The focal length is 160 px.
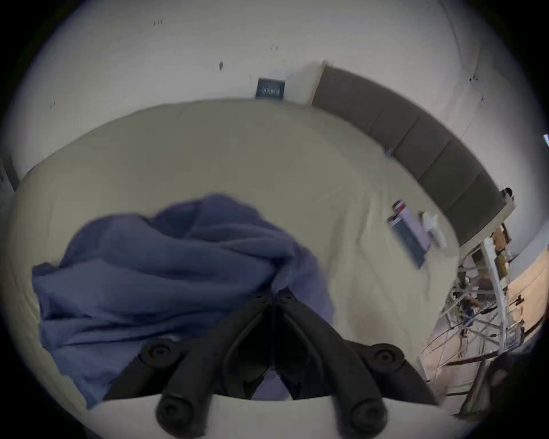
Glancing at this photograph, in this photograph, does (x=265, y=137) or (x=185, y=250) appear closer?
(x=185, y=250)

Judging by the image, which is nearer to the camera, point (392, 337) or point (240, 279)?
point (240, 279)

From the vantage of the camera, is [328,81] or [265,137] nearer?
[265,137]

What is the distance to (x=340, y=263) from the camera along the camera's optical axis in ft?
0.723

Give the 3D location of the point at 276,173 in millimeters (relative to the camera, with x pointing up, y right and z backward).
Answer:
(89, 2, -300)

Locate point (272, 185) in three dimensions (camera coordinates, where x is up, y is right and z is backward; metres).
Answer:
(0.061, -0.004, -0.278)

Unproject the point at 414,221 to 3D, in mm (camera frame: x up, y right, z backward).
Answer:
(-3, 388, -343)

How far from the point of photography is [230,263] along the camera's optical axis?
126 millimetres

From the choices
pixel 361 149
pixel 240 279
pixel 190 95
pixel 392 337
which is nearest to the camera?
pixel 240 279

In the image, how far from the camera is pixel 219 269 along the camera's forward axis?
0.124 m

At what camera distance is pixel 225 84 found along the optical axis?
0.632 m

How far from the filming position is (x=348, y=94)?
60.1cm

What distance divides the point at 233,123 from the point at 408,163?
0.655 m

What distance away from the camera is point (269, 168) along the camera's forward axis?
30.5 cm

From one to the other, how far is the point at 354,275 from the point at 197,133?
1.479ft

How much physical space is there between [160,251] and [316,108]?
3.011 ft

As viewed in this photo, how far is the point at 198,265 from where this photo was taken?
12.4cm

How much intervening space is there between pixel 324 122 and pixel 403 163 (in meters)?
0.368

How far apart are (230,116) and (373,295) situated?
581 mm

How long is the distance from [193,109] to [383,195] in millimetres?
675

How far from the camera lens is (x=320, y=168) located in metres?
0.351

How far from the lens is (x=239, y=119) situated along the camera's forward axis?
1.406ft

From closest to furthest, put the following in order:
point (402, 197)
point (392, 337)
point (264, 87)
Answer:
1. point (392, 337)
2. point (402, 197)
3. point (264, 87)
